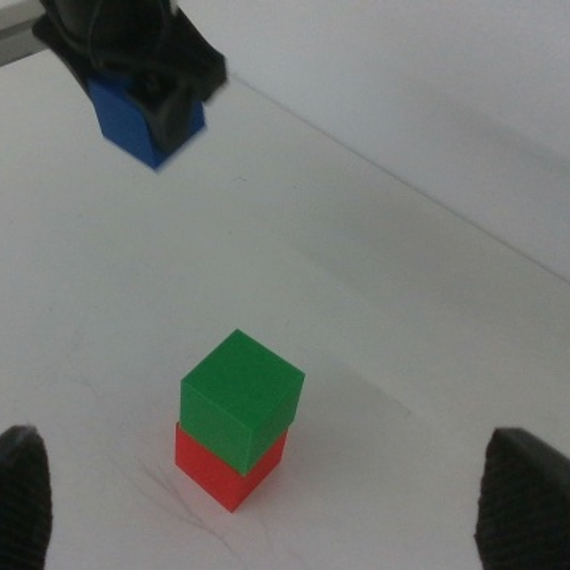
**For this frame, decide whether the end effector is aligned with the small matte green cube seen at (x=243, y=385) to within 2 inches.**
no

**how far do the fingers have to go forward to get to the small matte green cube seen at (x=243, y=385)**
Something like 24.1 centimetres.

